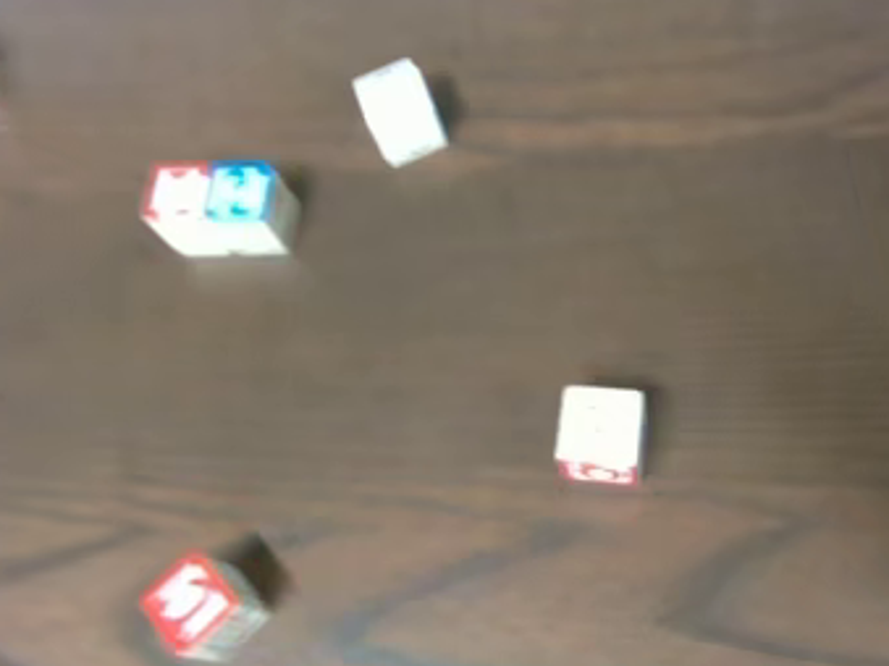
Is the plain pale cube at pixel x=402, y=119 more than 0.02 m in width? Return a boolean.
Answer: True
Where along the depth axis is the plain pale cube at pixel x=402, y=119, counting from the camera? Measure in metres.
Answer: Around 0.402 m
